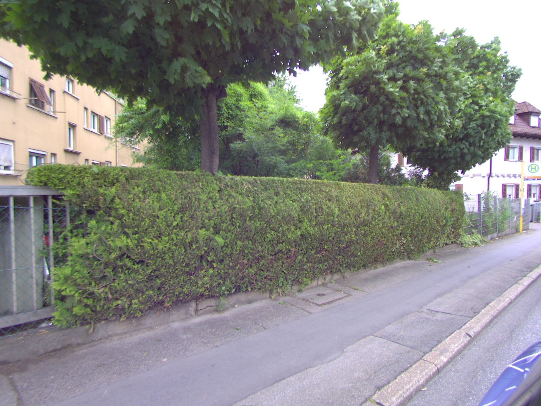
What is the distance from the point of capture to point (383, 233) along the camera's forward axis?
21.5 feet

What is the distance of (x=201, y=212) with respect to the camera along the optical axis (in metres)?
3.60

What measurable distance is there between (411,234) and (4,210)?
7.35 m

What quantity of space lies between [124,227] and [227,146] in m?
10.2

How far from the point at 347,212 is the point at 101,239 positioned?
12.7 feet

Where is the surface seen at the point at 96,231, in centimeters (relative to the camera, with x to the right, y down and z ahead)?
(-155, 24, 289)

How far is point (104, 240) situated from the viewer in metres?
2.93

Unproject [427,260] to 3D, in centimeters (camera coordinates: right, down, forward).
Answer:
(351, 124, 777)

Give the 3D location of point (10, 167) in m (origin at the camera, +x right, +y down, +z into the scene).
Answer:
(-10.25, -1.35, 12.64)

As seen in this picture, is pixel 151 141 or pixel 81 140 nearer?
pixel 151 141

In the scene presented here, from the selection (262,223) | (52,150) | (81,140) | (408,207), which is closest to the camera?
(262,223)

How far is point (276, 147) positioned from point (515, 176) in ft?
82.0

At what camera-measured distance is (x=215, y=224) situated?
12.4 ft

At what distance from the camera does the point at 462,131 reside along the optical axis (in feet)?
29.9

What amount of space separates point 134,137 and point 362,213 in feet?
30.2

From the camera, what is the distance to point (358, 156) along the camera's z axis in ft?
38.2

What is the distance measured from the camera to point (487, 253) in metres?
9.30

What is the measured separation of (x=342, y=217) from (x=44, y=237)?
13.5 ft

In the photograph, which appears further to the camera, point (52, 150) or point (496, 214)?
point (52, 150)

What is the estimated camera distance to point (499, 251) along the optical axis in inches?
386

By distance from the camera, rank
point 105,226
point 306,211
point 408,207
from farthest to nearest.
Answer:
point 408,207 > point 306,211 > point 105,226

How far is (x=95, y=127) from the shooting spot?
68.6ft

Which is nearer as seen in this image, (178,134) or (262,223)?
(262,223)
